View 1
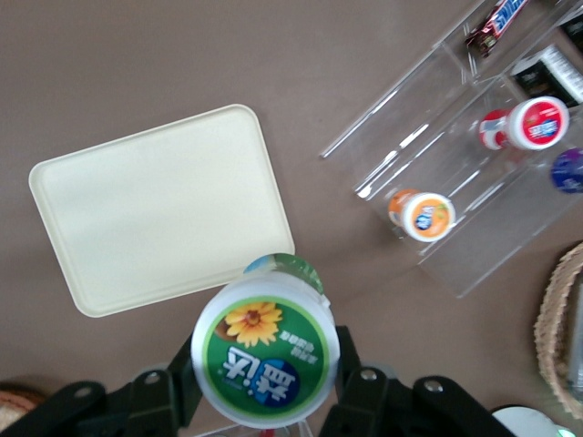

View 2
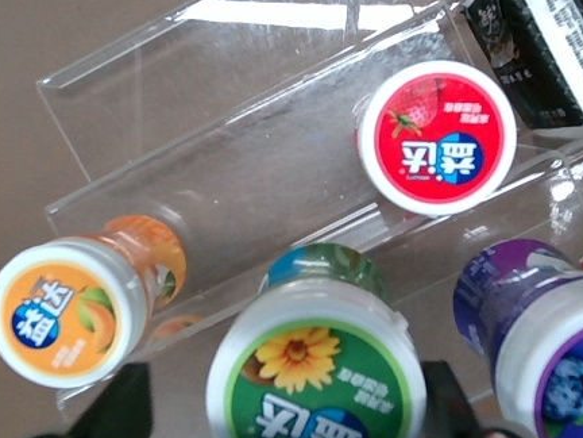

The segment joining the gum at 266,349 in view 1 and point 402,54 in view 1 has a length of 0.517 m.
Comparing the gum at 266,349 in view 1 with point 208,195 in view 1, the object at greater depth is point 208,195 in view 1.
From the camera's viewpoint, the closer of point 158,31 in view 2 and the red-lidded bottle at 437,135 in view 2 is the red-lidded bottle at 437,135 in view 2.
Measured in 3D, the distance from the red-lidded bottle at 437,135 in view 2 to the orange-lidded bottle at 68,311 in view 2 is 0.147 m.
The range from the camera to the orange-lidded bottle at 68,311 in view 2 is 0.195 m.
